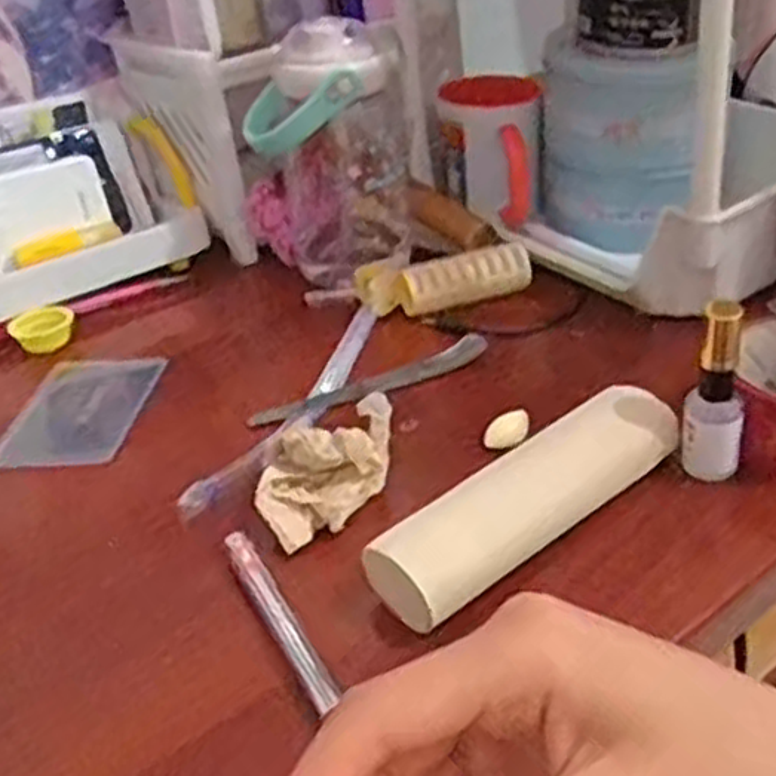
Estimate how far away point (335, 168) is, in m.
0.61
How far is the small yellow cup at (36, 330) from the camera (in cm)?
62.5
